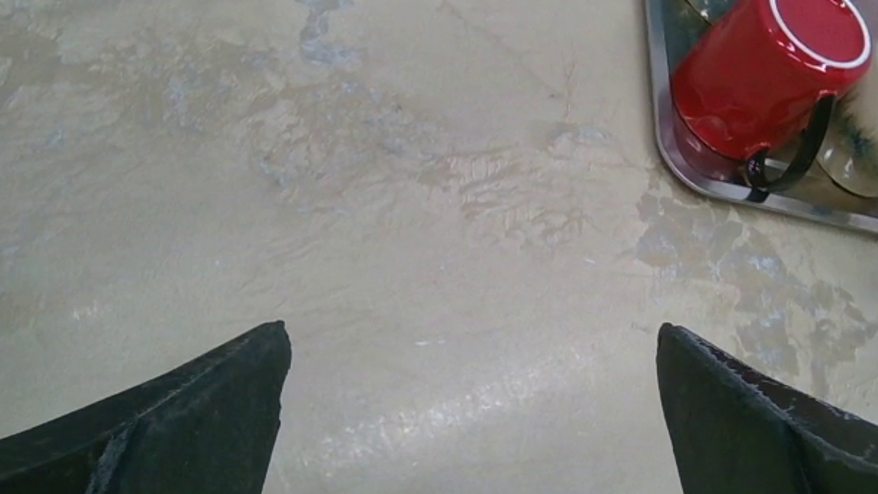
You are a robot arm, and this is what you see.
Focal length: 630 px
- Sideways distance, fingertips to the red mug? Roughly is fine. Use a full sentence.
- The left/right gap between the gripper fingers and the red mug measures 0.16 m right.
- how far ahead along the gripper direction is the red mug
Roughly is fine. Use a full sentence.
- Measured along the approach axis, the fingertips are short of the red mug by 0.22 m.
